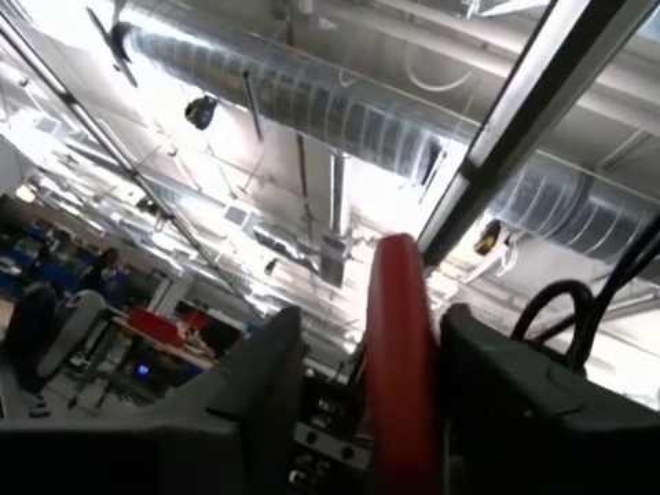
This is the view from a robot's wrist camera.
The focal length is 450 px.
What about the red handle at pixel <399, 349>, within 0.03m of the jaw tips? yes
